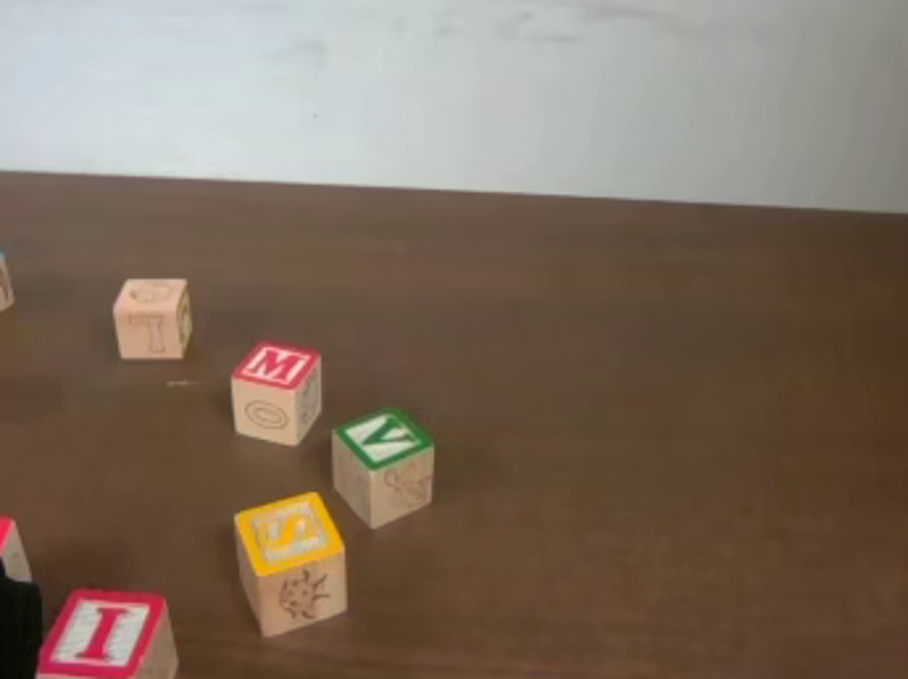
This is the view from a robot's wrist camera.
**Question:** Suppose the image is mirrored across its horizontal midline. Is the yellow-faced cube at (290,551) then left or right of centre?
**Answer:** left

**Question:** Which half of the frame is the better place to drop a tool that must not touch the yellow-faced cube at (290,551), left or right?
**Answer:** right

